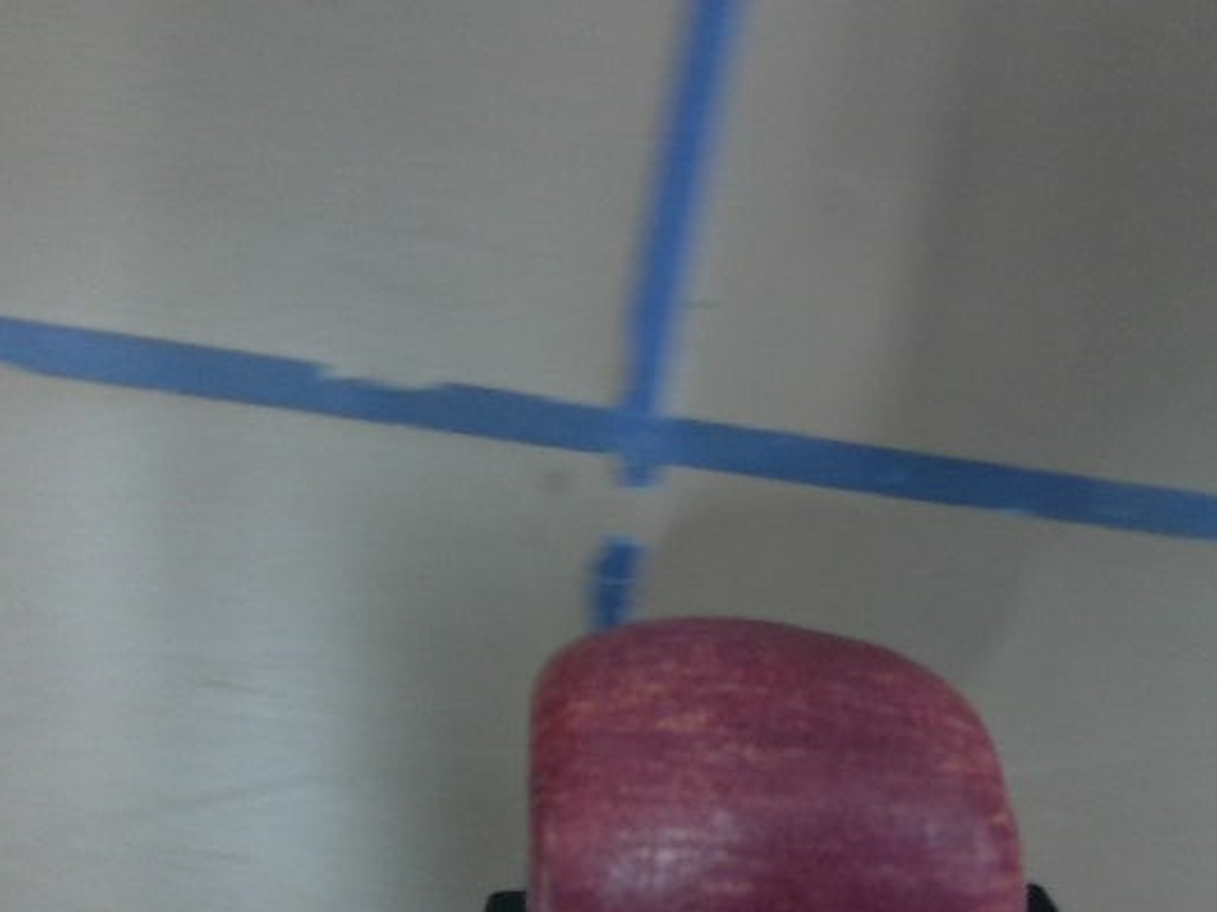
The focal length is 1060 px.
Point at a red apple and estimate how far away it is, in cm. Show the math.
Position in the image: (777, 883)
Edge pixels: (531, 861), (1018, 861)
Span in the image = 1018 - 531 = 487 px
True span: about 6.3 cm
Depth = focal length * true span / span in the image = 1060 * 6.3 / 487 = 13.7 cm
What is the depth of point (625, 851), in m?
0.13
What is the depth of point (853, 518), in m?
0.23
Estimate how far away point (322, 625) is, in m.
0.23
